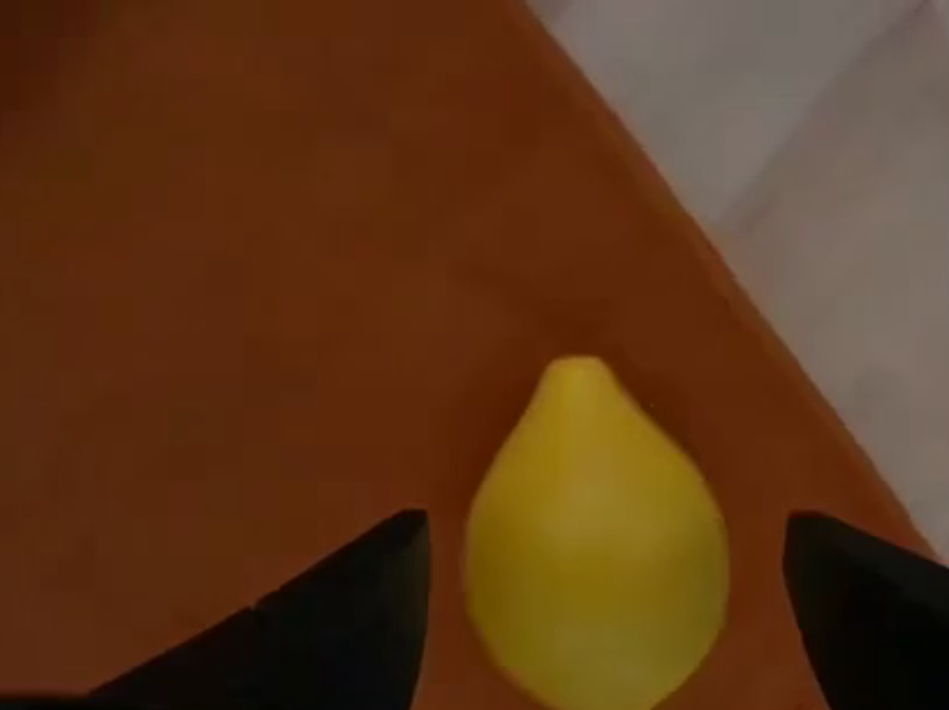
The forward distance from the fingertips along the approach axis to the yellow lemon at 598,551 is 13 millimetres.
